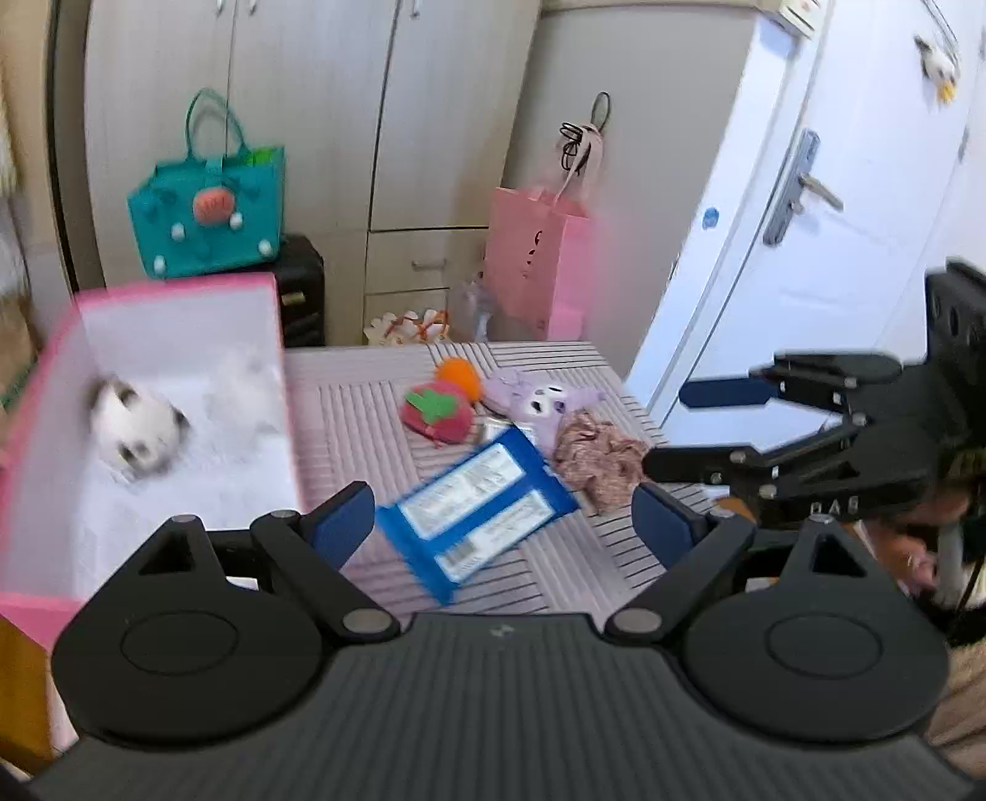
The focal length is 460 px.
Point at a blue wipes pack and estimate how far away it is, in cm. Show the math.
Location: (498, 496)
Edges: (447, 471), (505, 550)
Span in the image = sqrt((505 - 447)^2 + (550 - 471)^2) = 98 px
True span ≈ 7.1 cm
Depth = focal length * true span / span in the image = 460 * 7.1 / 98 = 33.3 cm
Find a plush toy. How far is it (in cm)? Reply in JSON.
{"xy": [535, 402], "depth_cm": 43.1}
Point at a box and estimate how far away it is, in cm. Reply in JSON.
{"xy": [186, 326], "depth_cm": 34.3}
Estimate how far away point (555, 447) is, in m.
0.406
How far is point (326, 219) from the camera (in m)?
1.003
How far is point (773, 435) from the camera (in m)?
1.155
